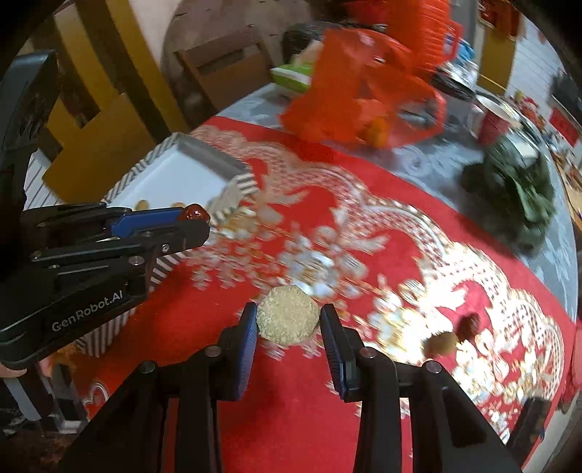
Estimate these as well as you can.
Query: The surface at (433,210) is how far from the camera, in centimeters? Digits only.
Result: 22
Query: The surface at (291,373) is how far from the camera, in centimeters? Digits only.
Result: 17
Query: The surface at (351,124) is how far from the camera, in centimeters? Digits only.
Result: 21
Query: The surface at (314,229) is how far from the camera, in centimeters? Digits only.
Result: 23
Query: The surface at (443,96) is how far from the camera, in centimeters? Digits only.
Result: 22
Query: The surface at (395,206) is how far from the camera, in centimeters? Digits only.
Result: 23
